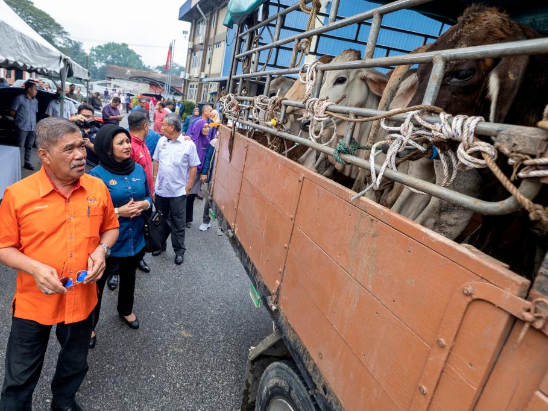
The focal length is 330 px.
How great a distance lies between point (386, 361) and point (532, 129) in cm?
80

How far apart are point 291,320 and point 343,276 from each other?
1.85ft

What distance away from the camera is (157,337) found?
311 centimetres

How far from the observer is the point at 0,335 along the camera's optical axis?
280 cm

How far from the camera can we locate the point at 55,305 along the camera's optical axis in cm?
188

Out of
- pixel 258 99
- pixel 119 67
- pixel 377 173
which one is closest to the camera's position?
pixel 377 173

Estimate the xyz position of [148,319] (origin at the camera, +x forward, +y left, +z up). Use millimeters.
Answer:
(3325, 1278, -1163)

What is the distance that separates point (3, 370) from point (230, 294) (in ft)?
7.10

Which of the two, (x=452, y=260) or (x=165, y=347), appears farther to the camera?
(x=165, y=347)

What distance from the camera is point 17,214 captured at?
5.60 ft

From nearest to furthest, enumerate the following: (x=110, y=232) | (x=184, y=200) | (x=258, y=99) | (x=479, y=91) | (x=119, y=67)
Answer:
(x=479, y=91) → (x=110, y=232) → (x=258, y=99) → (x=184, y=200) → (x=119, y=67)

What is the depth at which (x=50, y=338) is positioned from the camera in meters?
2.87

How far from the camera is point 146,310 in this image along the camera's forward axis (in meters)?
3.47

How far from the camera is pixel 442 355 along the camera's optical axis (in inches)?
34.9

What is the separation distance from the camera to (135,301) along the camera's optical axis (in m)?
3.58

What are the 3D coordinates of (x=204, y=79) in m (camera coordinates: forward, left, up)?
(19.25, 4.09, 7.40)

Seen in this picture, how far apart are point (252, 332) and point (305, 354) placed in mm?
1923

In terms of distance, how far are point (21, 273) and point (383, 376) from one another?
197 cm

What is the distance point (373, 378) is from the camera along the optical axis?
1.12 m

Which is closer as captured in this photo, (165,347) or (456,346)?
(456,346)

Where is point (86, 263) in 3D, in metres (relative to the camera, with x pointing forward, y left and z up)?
(1.94, 1.11, -0.34)

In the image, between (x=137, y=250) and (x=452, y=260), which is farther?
(x=137, y=250)

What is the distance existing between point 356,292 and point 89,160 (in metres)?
4.33
